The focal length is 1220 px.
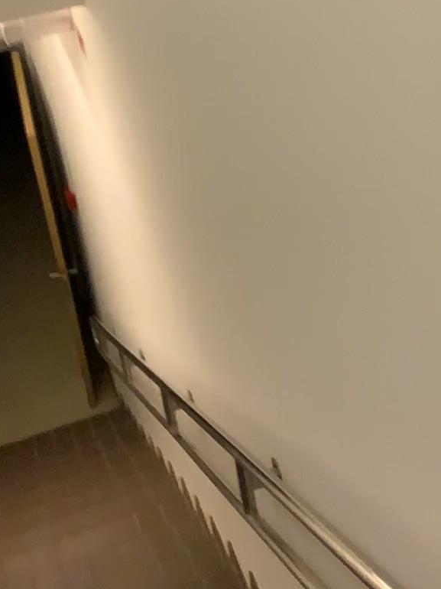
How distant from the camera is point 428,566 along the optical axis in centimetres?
187

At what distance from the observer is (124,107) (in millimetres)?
3988

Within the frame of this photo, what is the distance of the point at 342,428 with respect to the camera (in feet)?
7.03

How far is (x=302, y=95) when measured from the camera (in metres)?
1.81

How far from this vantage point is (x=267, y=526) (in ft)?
10.3

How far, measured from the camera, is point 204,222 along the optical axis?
2.88 meters

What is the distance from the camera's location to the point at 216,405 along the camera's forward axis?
3509 mm

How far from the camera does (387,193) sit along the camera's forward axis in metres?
1.55

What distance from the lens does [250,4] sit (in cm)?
195
